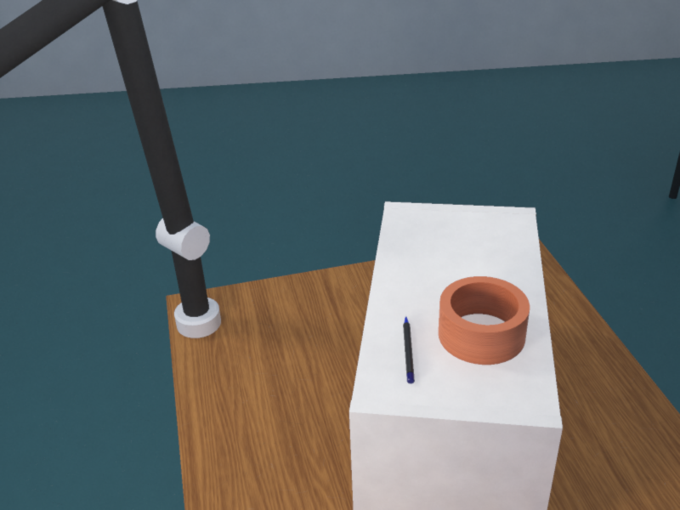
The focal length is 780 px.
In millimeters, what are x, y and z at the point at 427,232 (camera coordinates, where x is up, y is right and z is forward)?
(31, 122, 1078)

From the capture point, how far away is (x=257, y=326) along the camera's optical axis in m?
1.28

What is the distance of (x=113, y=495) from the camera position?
1.81 metres

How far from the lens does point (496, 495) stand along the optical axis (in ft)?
2.81

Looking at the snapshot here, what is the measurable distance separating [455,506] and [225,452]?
34.5cm

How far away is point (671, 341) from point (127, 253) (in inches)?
67.57

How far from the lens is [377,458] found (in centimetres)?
84.8

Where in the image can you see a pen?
(408, 352)

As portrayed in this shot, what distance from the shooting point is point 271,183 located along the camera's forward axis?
2.96 metres

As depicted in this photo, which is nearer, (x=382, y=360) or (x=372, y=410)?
(x=372, y=410)

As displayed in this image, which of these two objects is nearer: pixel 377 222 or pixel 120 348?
pixel 120 348

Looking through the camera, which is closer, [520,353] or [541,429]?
[541,429]

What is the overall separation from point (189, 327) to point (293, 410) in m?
0.24

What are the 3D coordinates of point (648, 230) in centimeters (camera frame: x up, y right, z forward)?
(8.1, 103.4, 260.8)

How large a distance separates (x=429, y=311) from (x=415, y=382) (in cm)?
12.3

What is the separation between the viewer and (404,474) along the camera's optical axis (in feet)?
2.81

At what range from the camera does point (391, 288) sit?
0.98 metres

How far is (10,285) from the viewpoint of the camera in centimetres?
248.8
